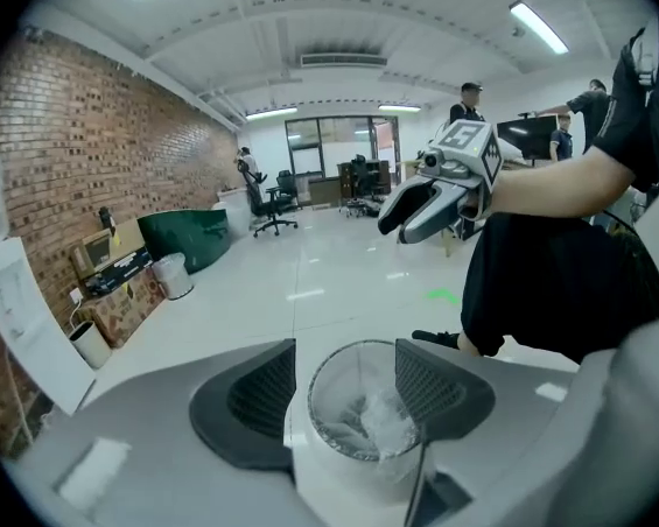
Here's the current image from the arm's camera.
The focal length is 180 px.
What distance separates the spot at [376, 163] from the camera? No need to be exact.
roughly 3.9 m
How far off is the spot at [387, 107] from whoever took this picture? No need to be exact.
roughly 3.6 m
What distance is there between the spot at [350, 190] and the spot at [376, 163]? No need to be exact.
roughly 1.0 m
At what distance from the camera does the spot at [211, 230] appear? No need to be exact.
roughly 1.8 m
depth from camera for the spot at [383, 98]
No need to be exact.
roughly 3.4 m
